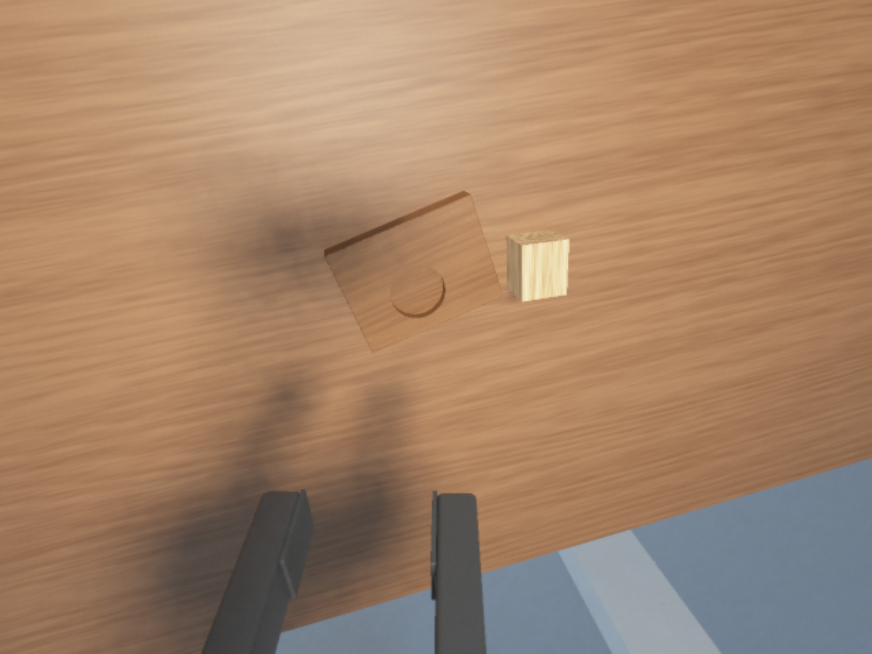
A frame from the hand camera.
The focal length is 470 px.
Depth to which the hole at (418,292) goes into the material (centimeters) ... 0.6 cm
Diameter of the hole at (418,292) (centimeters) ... 3.2 cm
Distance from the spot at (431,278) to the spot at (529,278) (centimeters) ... 5.5 cm
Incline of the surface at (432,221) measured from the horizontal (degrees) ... 1°
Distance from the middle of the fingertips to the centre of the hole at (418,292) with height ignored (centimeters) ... 3.9 cm
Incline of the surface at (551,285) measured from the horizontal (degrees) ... 0°
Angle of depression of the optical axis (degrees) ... 63°
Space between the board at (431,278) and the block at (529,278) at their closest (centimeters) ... 0.7 cm
